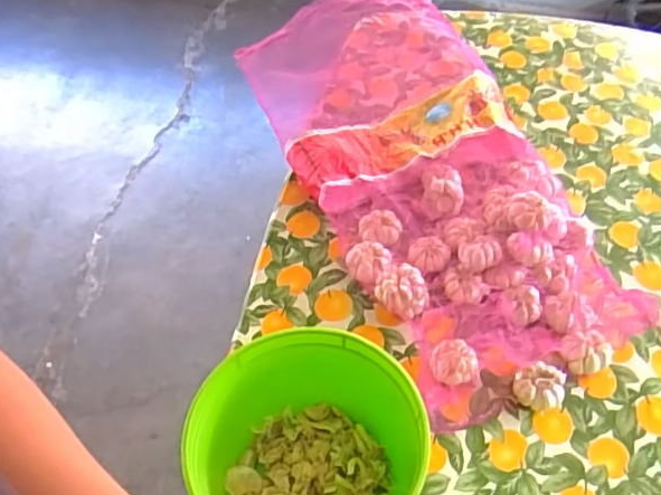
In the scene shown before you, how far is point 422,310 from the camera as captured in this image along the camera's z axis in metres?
0.756

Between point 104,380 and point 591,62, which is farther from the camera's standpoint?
point 104,380

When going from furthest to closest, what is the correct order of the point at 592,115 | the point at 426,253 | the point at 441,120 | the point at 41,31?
1. the point at 41,31
2. the point at 592,115
3. the point at 441,120
4. the point at 426,253

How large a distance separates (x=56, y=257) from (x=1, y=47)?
1.109 metres

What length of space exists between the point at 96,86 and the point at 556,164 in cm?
168.6

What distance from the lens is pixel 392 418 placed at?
0.634 m

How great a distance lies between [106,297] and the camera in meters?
1.653

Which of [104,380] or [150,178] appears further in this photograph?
[150,178]

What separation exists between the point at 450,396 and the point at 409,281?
14.5 cm

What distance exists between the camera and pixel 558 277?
31.23 inches

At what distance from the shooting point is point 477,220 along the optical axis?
839 mm

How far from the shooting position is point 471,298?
784 mm

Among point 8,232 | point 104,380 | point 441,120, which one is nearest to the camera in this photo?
point 441,120

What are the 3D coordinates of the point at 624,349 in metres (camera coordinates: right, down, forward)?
(0.364, 0.126, 0.758)

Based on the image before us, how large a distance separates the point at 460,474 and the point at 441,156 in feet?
1.468

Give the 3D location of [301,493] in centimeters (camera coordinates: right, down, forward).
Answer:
(-3.0, 25.3, 63.8)

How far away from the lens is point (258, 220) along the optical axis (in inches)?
69.25

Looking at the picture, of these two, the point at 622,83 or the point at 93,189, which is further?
the point at 93,189

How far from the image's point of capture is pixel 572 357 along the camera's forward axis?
72.2 centimetres

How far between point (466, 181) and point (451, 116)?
99 millimetres

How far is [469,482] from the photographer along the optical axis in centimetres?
66.9

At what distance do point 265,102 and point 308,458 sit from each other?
0.642 m

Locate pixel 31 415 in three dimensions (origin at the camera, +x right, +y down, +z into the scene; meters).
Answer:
(-0.188, 0.106, 0.401)
